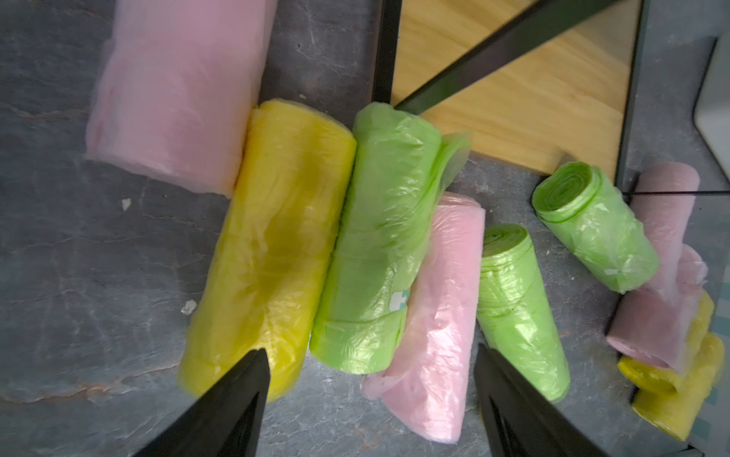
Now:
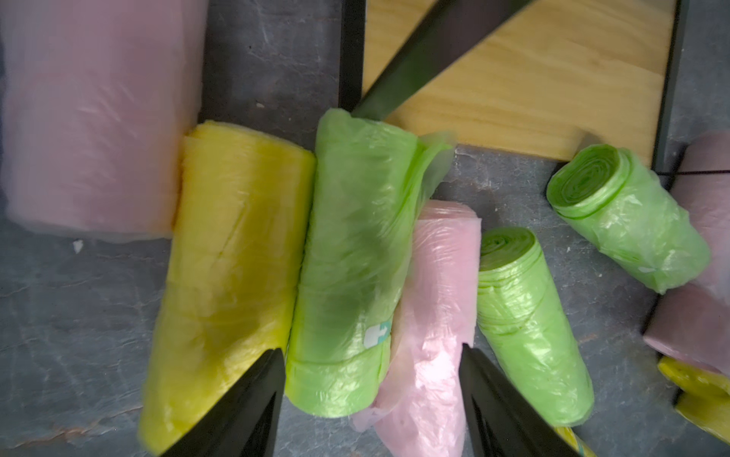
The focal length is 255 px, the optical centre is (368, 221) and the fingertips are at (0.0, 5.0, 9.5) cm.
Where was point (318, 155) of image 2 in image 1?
[359, 140]
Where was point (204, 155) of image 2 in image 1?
[272, 126]
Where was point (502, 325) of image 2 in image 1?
[497, 307]
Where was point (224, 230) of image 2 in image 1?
[282, 193]
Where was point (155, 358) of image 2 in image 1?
[209, 303]
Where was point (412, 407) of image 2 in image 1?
[423, 372]
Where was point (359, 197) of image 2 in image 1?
[395, 176]
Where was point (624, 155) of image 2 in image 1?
[595, 171]
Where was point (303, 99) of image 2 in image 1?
[339, 95]
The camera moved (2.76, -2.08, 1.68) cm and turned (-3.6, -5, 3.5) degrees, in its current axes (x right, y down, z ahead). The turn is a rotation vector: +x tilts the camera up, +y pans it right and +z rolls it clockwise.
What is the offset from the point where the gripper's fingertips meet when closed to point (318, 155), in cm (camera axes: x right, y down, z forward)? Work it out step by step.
Same point in image 1: (359, 140)
Lens distortion: small
Without the rotation = (359, 140) rotated by (3.6, 5, -3.5) degrees = (376, 122)
Shift in x = 376 - 318 = 58 px
Pixels from centre = 376 - 368 = 8 px
Depth = (focal length * move right - pixels from centre * move ahead) / shift = (255 * 2.76 - 8 * 1.68) / 58 = (703.8 - 13.44) / 58 = 690.36 / 58 = 11.9 cm
Right of the camera ~ -2.3 cm
Down from the camera ~ -2.9 cm
Offset = (right, down, depth) - fingertips = (-2.3, -2.9, 11.9) - (0.0, 5.0, 9.5) = (-2.3, -7.9, 2.4) cm
Is that point where the fingertips would close? no
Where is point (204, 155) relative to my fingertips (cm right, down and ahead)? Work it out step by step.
Same point in image 1: (272, 126)
Lens distortion: small
Without the rotation = (272, 126) rotated by (3.6, 5, -3.5) degrees = (289, 116)
Shift in x = 289 - 204 = 85 px
Pixels from centre = 289 - 368 = -79 px
Depth = (focal length * move right - pixels from centre * move ahead) / shift = (255 * 2.76 - (-79) * 1.68) / 85 = (703.8 - (-132.72)) / 85 = 836.52 / 85 = 9.8 cm
Right of the camera ~ -6.3 cm
Down from the camera ~ -2.4 cm
Offset = (right, down, depth) - fingertips = (-6.3, -2.4, 9.8) - (0.0, 5.0, 9.5) = (-6.3, -7.4, 0.3) cm
Is that point where the fingertips would close? no
